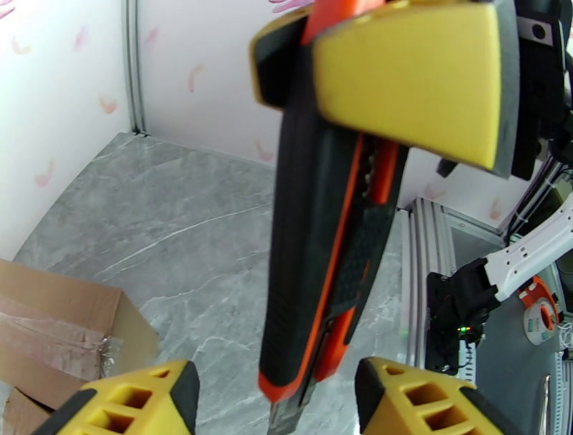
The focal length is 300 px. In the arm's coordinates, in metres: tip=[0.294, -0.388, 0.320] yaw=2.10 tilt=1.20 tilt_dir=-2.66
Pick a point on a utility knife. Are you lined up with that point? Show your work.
Utility knife: pixel (322, 250)
Spot straight below the gripper: (287, 371)
Error right in the picture ~ 0.000 m
Error up in the picture ~ 0.015 m
Picture right, in the arm's axes = (cos(yaw), sin(yaw)) = (cos(2.10), sin(2.10)) = (-0.505, 0.863)
Picture up, in the arm's axes = (-sin(yaw), cos(yaw)) = (-0.863, -0.505)
Move = error right * picture right + error up * picture up = 0.000 * (-0.505, 0.863) + 0.015 * (-0.863, -0.505) = (-0.013, -0.008) m
Goal = tip + move = (0.294, -0.388) + (-0.013, -0.008) = (0.281, -0.396) m
Distance to move = sqrt((-0.013)**2 + (-0.008)**2) = 0.015 m
Lined up (within 0.02 m)? 0.015 < 0.02, so yes
